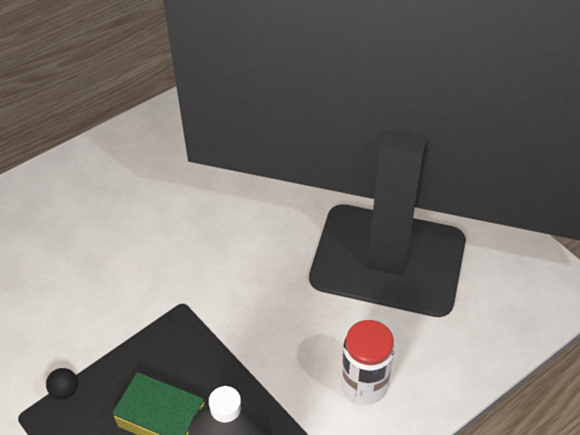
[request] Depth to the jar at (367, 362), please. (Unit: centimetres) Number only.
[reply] 106.5
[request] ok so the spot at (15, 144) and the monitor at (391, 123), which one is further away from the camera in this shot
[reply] spot at (15, 144)
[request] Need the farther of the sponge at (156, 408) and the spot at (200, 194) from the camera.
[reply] spot at (200, 194)
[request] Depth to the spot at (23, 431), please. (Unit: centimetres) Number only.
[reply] 113.9
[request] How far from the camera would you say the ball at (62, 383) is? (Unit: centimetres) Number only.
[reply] 113.7
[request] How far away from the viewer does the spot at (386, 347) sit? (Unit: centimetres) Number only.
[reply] 107.2
